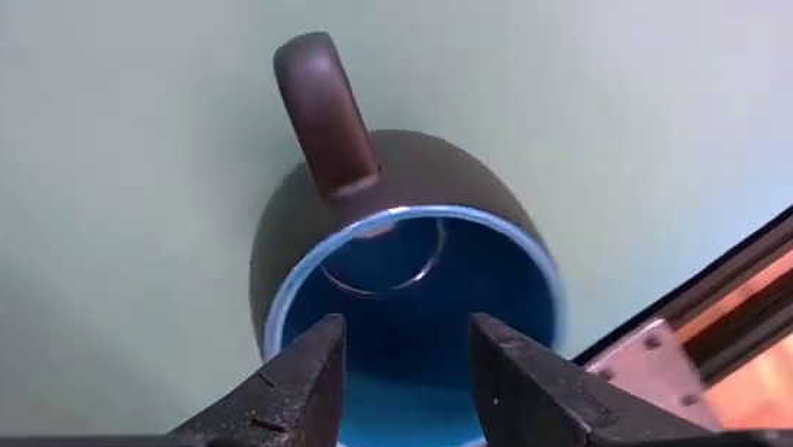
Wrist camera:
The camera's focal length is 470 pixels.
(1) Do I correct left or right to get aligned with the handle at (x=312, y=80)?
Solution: left
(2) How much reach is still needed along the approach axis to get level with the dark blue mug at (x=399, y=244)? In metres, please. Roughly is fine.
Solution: 0.12 m
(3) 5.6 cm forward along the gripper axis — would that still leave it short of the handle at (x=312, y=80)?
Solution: no
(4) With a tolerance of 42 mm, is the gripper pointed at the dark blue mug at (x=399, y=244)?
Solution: yes
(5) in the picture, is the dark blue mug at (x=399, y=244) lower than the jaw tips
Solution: no
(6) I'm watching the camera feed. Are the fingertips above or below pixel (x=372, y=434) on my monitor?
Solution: above
